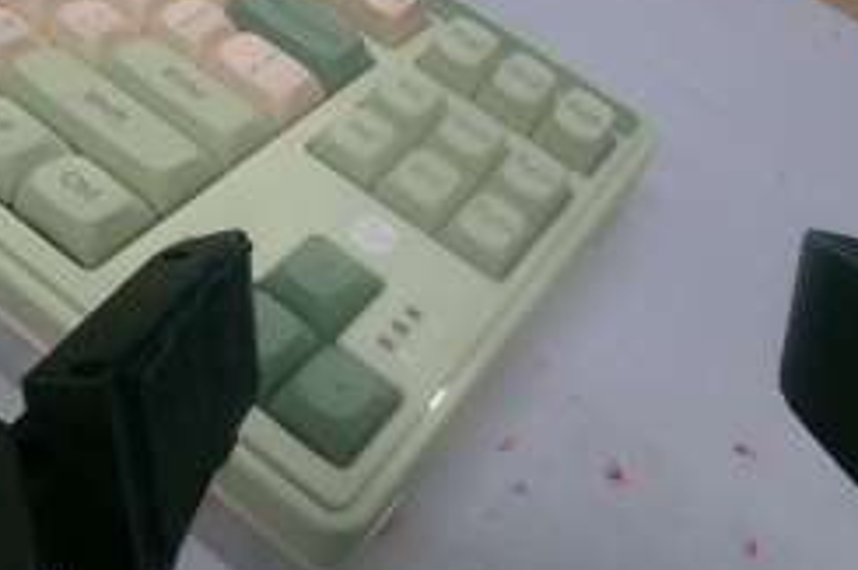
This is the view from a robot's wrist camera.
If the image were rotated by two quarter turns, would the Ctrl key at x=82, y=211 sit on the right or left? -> right
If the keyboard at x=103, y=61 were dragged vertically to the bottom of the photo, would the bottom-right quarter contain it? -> no
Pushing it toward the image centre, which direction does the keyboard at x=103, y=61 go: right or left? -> right
